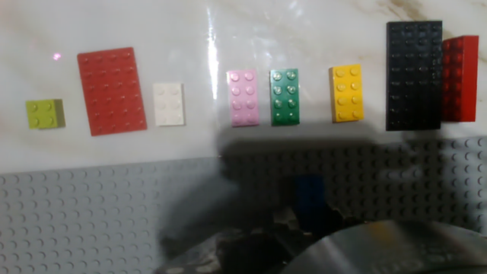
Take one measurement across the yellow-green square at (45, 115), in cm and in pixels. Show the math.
True span ≈ 1.6 cm
Edges: (44, 100), (46, 129)
Span in the image = √((46 - 44)² + (129 - 100)²) = 29 px
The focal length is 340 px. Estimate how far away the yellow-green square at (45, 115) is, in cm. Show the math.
Depth = focal length · true span / span in the image = 340 · 1.6 / 29 = 18.8 cm
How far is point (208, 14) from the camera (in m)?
0.197
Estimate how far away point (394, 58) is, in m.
0.200
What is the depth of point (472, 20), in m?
0.202
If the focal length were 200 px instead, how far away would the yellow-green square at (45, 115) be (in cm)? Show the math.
Depth = focal length · true span / span in the image = 200 · 1.6 / 29 = 11.0 cm
